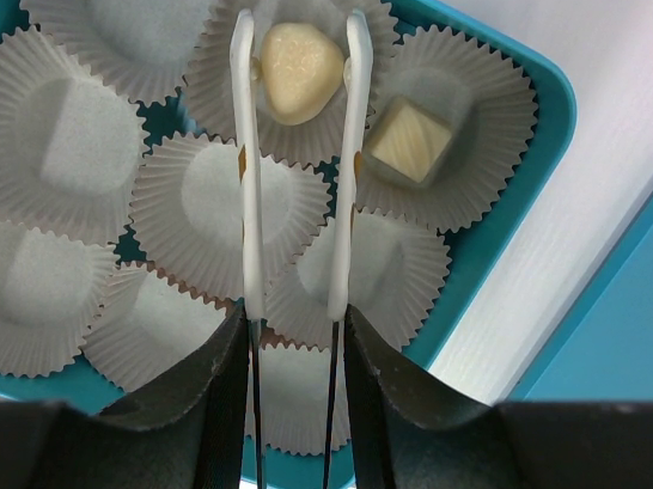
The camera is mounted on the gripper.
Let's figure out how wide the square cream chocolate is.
about 2.6cm

